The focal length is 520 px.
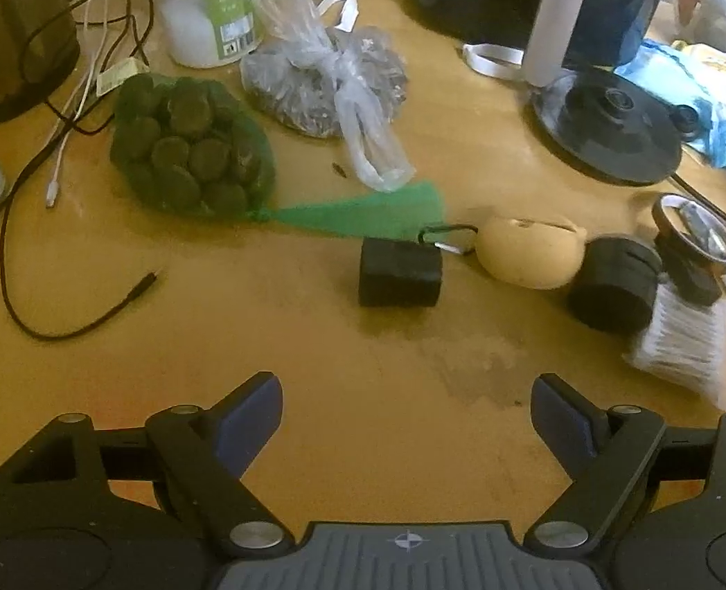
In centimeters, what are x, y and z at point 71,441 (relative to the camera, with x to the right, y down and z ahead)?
(-5.5, 2.8, 8.4)

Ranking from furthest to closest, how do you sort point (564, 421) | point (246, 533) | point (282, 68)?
1. point (282, 68)
2. point (564, 421)
3. point (246, 533)

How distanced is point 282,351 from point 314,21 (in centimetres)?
24.1

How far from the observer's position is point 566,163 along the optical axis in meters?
0.359

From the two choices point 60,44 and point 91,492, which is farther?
point 60,44

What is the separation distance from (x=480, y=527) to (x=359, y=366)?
21.7 centimetres

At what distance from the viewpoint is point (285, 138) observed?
0.356 metres

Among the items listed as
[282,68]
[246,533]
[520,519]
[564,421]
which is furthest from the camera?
[282,68]

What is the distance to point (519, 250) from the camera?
0.277 m

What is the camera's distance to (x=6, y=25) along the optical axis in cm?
30.1

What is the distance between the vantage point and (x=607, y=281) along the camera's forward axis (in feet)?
0.843

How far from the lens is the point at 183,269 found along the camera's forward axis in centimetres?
30.3

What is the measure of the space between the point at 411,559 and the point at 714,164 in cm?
44.5

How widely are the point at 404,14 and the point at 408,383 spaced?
13.71 inches

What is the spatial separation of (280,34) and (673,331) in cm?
34.2

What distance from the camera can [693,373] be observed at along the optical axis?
10.40 inches

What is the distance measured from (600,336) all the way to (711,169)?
222mm

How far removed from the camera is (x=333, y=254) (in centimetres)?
31.1

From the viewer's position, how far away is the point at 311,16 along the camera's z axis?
34.6 centimetres

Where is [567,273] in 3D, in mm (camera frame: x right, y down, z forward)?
(113, -11, 273)

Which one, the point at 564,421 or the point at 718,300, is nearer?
the point at 564,421

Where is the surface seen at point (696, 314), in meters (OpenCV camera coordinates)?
(0.210, 0.015, 0.280)

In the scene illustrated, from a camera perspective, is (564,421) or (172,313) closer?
(564,421)
